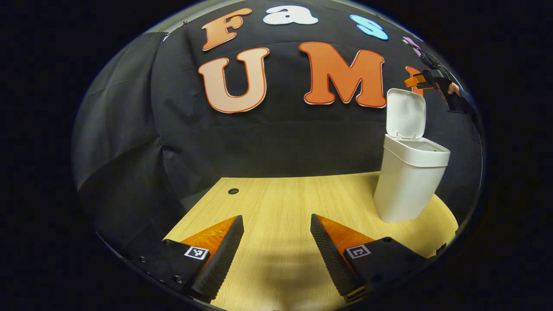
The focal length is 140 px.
I want to know how far point <266, 174> is from the camera. Report lengths in centimeters. Answer in a sentence. The depth is 65.3 cm.
Where along the depth axis is point <282, 204>, counting from the camera in centimeters? Tell me briefly. Depth: 50.3 cm.
Would you say the wooden table at <276, 203> lies more than 40 cm from where the camera is? (Y/N) Y
